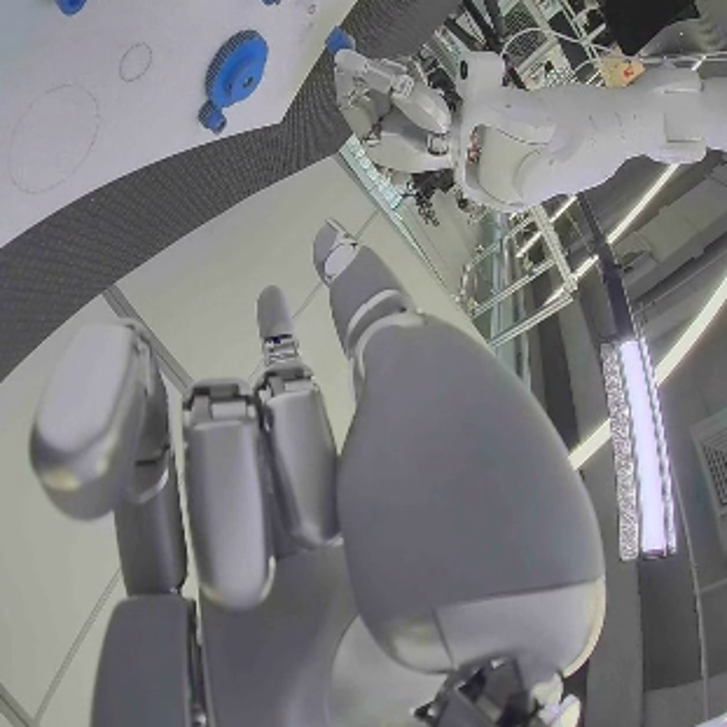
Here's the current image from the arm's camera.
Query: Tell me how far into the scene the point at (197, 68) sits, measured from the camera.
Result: roughly 0.184 meters
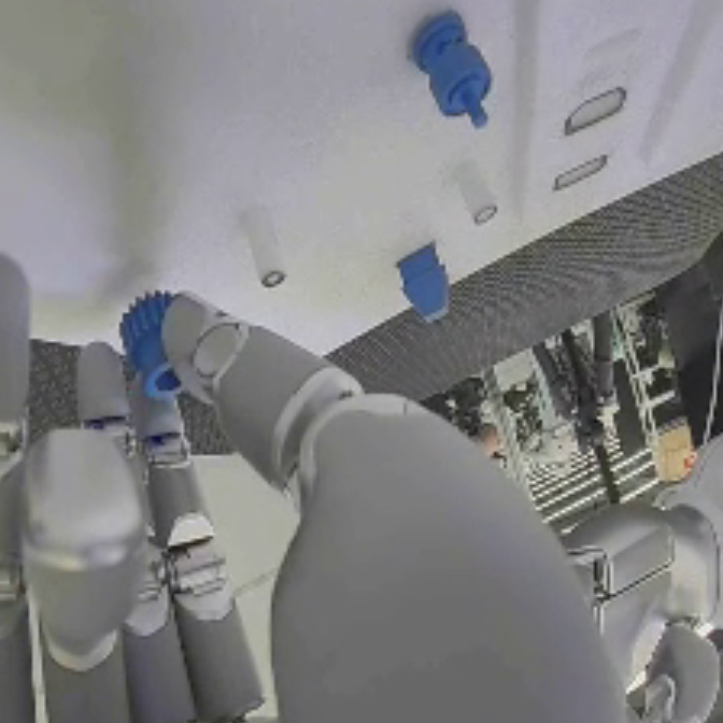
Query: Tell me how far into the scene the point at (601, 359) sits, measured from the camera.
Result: roughly 0.683 meters
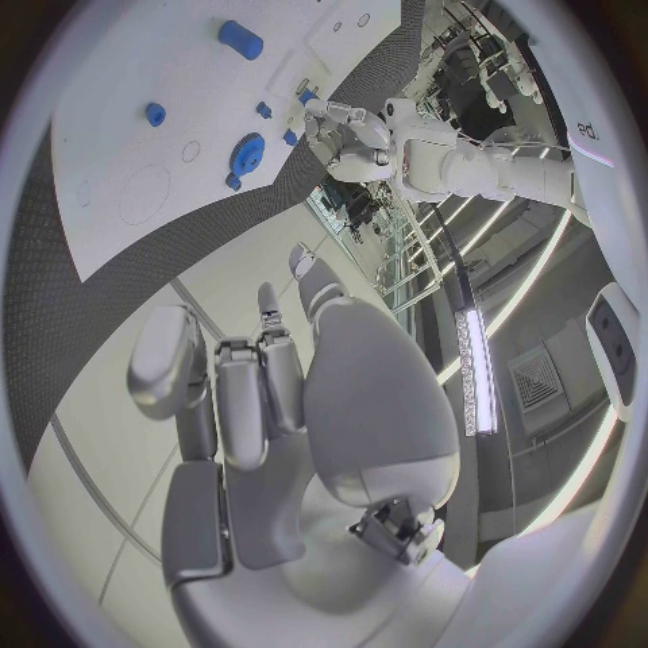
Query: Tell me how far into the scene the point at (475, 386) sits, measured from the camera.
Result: roughly 0.466 meters
